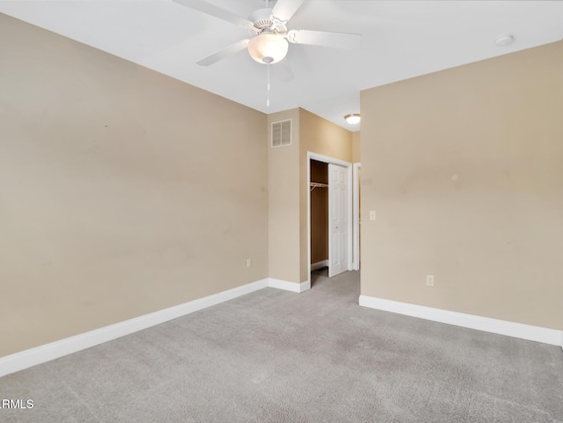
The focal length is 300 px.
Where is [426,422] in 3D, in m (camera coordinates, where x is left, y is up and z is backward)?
(-0.86, -1.25, -1.80)

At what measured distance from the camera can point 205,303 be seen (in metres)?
3.79

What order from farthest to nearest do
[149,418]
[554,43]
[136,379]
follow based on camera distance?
[554,43] → [136,379] → [149,418]

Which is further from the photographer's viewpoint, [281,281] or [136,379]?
[281,281]

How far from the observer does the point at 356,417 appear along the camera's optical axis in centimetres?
184

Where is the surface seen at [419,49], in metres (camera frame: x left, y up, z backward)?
(-1.30, 1.53, -2.87)

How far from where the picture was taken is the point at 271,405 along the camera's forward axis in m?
1.94

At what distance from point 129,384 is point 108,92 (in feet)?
8.53

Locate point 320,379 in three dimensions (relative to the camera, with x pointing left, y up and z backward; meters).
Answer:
(-0.28, -1.25, -2.23)

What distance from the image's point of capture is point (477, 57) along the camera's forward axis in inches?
121

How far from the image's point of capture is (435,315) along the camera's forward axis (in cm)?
340

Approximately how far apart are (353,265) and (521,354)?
3.36 metres

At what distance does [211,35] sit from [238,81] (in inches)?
38.1

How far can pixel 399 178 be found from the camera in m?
3.64

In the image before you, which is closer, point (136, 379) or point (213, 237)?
point (136, 379)

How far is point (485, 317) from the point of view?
3.13 m

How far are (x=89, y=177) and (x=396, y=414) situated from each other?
3.07 metres

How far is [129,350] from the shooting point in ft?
8.76

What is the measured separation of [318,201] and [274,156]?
1.85 meters

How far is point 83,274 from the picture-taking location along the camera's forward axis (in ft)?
8.82

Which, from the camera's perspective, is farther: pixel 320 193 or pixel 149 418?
pixel 320 193

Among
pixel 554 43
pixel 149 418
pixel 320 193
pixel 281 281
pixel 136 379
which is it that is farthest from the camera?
pixel 320 193

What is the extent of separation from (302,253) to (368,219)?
1.19m
